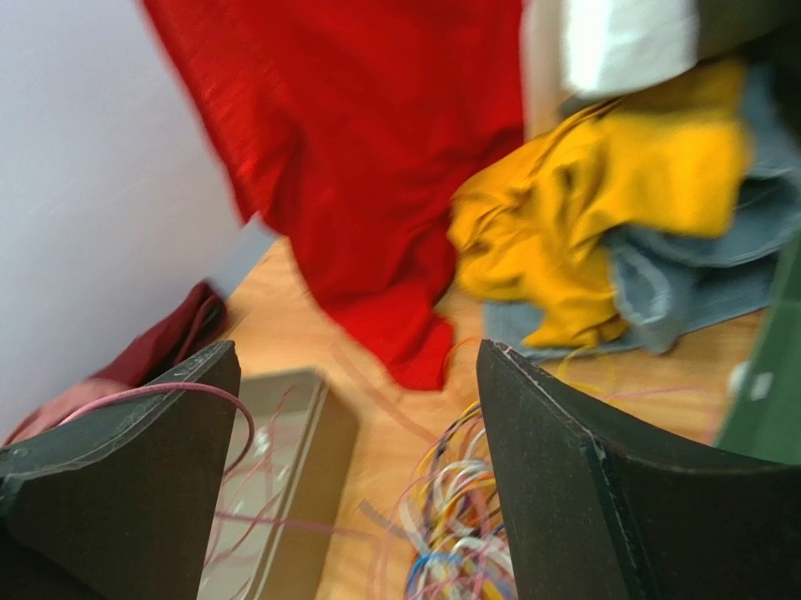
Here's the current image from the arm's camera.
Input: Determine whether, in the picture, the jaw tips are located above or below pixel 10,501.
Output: In the picture, the jaw tips are above pixel 10,501.
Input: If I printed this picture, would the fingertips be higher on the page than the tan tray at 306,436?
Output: Yes.
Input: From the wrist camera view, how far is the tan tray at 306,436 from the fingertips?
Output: My estimate: 9 in.
